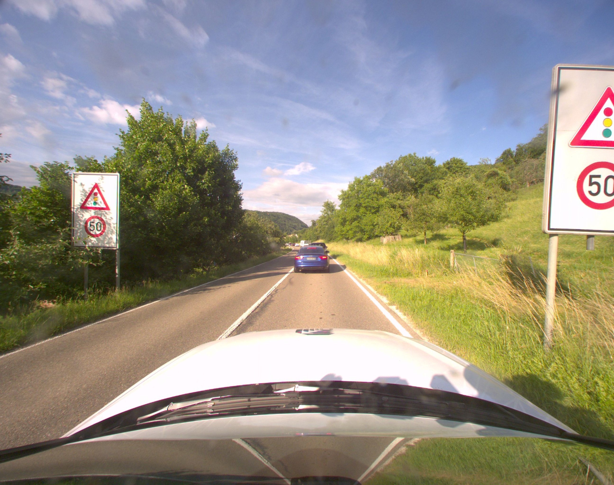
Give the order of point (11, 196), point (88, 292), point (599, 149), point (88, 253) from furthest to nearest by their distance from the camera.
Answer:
1. point (88, 253)
2. point (88, 292)
3. point (11, 196)
4. point (599, 149)

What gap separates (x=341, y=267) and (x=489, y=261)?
7602 millimetres

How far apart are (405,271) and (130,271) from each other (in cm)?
1191

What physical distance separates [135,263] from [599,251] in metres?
19.5

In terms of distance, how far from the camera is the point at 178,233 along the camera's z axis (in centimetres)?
1030

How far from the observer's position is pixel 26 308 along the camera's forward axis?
4.98 metres

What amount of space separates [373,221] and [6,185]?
117ft

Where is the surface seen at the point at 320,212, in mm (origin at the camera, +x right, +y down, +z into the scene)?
(3111, -9264, 74133)

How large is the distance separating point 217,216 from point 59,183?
681 cm

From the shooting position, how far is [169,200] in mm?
9577

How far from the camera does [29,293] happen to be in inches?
184

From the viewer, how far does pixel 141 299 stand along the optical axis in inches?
240

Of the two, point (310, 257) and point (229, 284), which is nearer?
point (229, 284)

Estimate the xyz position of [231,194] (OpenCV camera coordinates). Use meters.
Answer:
(-4.66, -2.68, 13.42)

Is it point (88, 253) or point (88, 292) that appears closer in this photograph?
point (88, 292)

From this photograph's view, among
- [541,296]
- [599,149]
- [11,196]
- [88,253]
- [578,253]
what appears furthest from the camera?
[578,253]

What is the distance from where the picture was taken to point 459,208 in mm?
13479

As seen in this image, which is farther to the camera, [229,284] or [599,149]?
[229,284]

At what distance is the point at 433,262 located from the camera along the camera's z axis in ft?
36.5

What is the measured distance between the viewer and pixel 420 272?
1043cm

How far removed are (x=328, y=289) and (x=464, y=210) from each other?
34.2 feet

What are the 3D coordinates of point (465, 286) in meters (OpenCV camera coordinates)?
(3.81, 1.11, 5.69)

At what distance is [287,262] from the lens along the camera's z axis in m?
18.3
